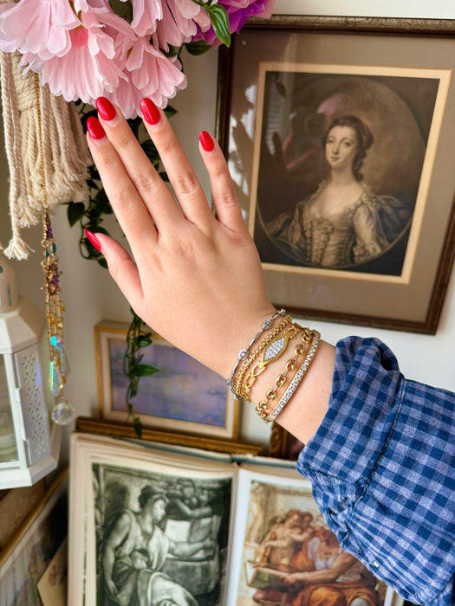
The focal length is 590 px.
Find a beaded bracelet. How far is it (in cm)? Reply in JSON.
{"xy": [285, 374], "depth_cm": 36.9}
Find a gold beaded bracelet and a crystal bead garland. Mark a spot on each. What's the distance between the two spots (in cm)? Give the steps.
Gold beaded bracelet: pixel (295, 379), depth ~ 36.8 cm
Crystal bead garland: pixel (53, 300), depth ~ 48.0 cm
Offset in the image plane ~ 19.1 cm
Depth offset = 48.0 - 36.8 = 11.2 cm
Total distance = sqrt(offset in the image plane**2 + depth offset**2) = sqrt(19.1**2 + 11.2**2) = 22.1 cm
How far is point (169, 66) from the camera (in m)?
0.401
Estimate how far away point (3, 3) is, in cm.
37.5
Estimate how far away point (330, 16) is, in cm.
46.7
